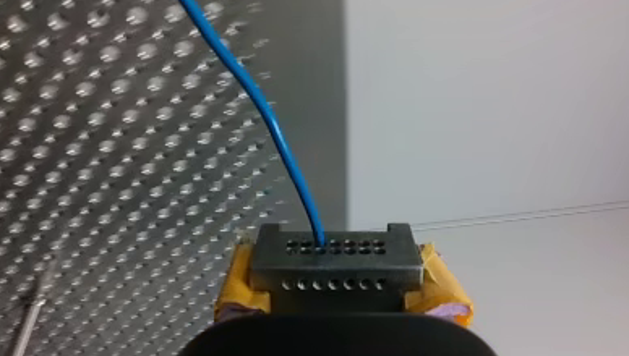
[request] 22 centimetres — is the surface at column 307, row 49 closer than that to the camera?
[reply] No
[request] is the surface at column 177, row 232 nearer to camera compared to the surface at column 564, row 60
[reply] Yes
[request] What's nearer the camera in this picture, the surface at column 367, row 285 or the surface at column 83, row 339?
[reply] The surface at column 367, row 285.
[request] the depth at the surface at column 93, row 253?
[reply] Estimated at 36.8 centimetres.
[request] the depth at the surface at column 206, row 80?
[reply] The depth is 29.4 centimetres.
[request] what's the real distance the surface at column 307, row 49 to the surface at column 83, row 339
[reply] Looks like 32.5 centimetres.
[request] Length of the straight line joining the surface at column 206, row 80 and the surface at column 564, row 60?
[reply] Approximately 33.3 centimetres.
